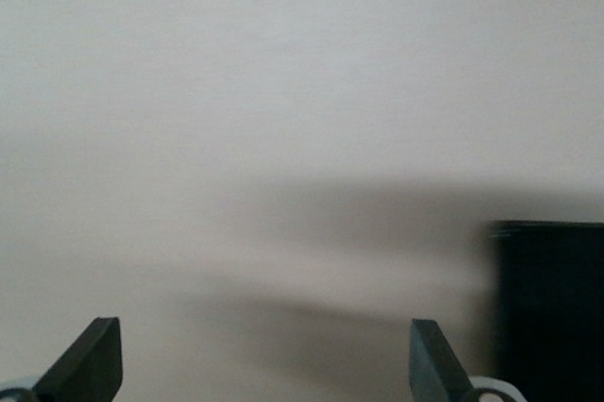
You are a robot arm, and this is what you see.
* **sideways move to the black slab phone @ (581,321):** right 11.8 cm
* **forward gap from the gripper tips along the gripper's axis to the black slab phone @ (581,321):** 2.0 cm
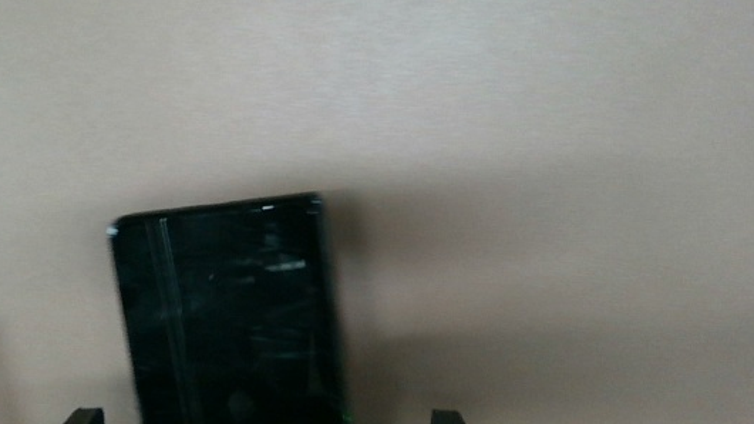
* **sideways move to the slab @ (236,364):** left 1.0 cm
* **forward gap from the gripper tips along the gripper's axis to the slab @ (236,364):** 0.8 cm
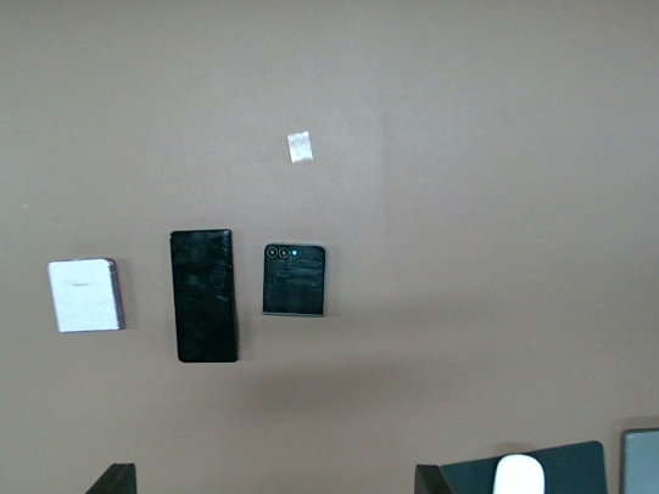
* **sideways move to the longer black slab:** left 10.8 cm
* **forward gap from the gripper tips along the gripper's axis to the longer black slab:** 39.3 cm
